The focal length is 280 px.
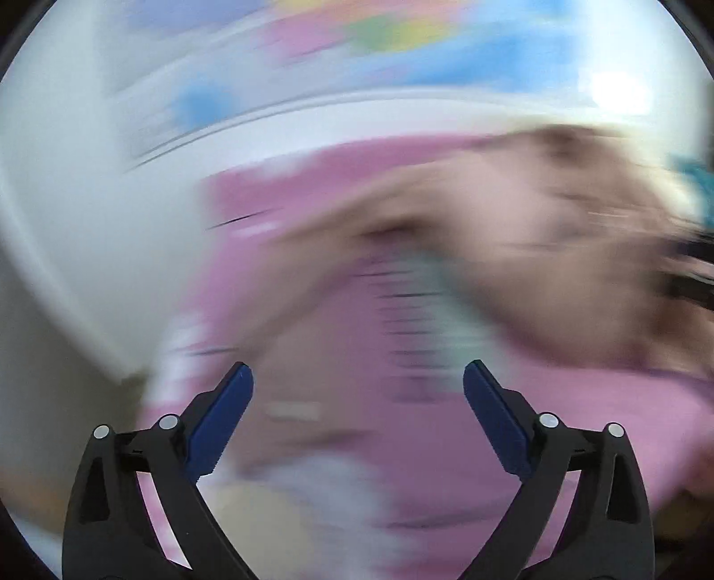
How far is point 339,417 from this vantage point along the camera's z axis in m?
0.19

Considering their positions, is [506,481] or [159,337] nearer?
[506,481]

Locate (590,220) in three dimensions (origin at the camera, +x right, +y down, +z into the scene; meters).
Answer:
(0.304, -0.096, 0.256)

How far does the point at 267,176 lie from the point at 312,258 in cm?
22.1

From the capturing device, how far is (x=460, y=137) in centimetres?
40.9

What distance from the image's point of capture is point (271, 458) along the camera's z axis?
0.539ft

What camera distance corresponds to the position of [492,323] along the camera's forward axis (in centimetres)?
22.1

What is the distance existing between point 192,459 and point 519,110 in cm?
61.0

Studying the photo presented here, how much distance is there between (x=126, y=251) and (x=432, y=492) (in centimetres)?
73.1

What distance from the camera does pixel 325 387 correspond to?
0.20 m

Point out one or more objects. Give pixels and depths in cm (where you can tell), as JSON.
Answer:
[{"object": "jacket", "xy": [536, 250]}, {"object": "bedspread", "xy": [469, 446], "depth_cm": 16.0}]

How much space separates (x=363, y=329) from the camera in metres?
0.24

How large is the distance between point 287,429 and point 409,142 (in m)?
0.45

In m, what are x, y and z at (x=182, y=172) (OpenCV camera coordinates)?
(-0.322, -0.223, 0.394)

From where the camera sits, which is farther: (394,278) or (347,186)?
(347,186)

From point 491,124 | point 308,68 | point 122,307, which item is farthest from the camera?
point 122,307

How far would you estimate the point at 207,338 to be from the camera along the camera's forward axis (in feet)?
0.82

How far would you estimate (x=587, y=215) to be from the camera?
261 mm
